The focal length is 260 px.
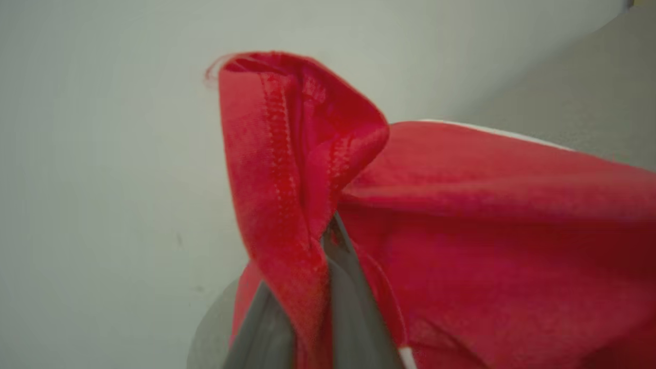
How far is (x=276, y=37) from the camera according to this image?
1.032ft

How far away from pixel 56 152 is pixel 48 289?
0.19 meters

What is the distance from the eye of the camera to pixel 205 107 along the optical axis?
311 millimetres

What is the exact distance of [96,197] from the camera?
0.29 metres

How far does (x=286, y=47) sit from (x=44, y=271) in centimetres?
41.6

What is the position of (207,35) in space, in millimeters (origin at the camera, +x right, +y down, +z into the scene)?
(-131, -162, 286)

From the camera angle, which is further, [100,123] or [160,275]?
[160,275]

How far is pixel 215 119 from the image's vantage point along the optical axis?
1.048ft

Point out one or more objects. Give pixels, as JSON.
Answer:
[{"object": "red clothing", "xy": [461, 234]}]

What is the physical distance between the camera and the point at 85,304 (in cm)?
32.9

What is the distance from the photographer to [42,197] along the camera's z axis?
270mm

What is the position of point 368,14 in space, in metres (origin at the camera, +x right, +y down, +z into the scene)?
(0.052, -0.218, 0.346)

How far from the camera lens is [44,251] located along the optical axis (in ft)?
0.95

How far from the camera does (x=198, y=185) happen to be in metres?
0.34

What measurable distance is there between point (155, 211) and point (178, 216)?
28mm

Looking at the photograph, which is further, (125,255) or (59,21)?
(125,255)

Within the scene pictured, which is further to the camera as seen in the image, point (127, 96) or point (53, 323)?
point (53, 323)

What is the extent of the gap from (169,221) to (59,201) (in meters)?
0.12
